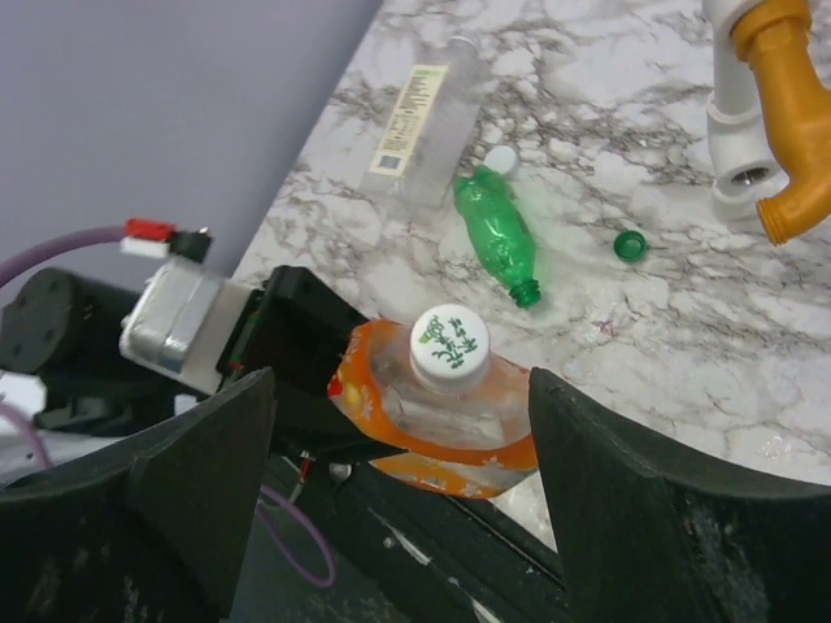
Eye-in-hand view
Q1. Suppose a depth sensor read the white cap at pixel (451,336) as exactly as far away as the green cap at pixel (630,243), and the reading for the green cap at pixel (630,243) was accurate. Was the reading for the white cap at pixel (451,336) too low or too high?
A1. Too high.

Q2. If a caption for this image read 'the green cap at pixel (630,243) is on the left, the white cap at pixel (451,336) is on the right', would the caption contain an error?
A2. Yes.

Q3. With columns numbered from the left edge, is the column shift that would bring the green cap at pixel (630,243) to the centre positive or negative?
A3. Negative.

Q4. From the camera's view, if the gripper moved a little rightward, would the space between it and the green bottle at pixel (497,230) get larger or smaller?
A4. Smaller.

Q5. From the wrist camera's view, if the gripper slides left, is it moving toward or away from the green bottle at pixel (497,230)?
A5. Away from.

